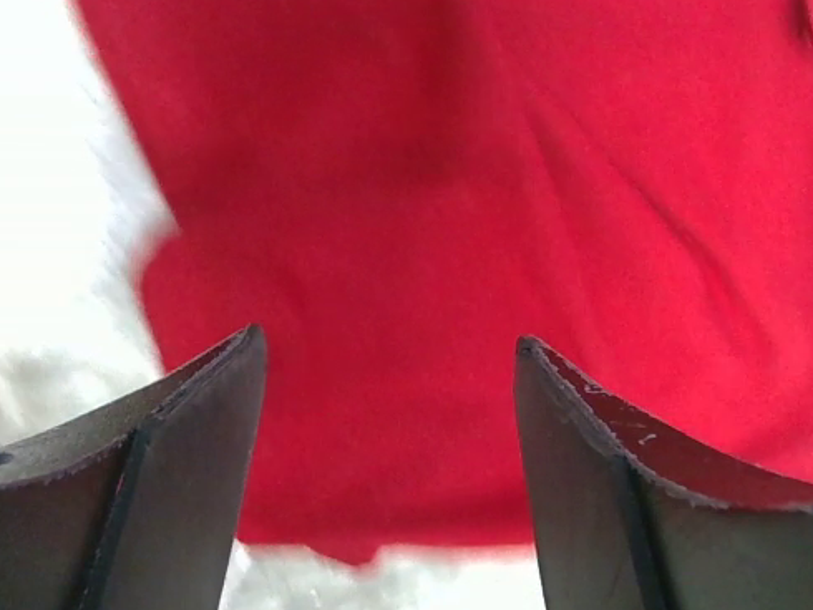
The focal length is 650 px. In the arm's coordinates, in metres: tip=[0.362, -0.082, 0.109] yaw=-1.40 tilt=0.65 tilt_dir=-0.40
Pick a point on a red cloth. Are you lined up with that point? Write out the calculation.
Red cloth: at (455, 110)
Where the gripper would land if it went straight down: (299, 237)
Offset right in the image: about 0.057 m
Offset up in the image: about 0.043 m
Image right, in the arm's axes = (cos(yaw), sin(yaw)) = (cos(-1.40), sin(-1.40)) = (0.170, -0.985)
Image up, in the arm's axes = (-sin(yaw), cos(yaw)) = (0.985, 0.170)
Move = offset right * image right + offset up * image up = 0.057 * (0.170, -0.985) + 0.043 * (0.985, 0.170) = (0.052, -0.049) m
New position = tip + move = (0.362, -0.082) + (0.052, -0.049) = (0.414, -0.131) m
Distance to move = sqrt(0.052^2 + (-0.049)^2) = 0.071 m
Lined up (within 0.02 m)? 0.071 >= 0.02, so no
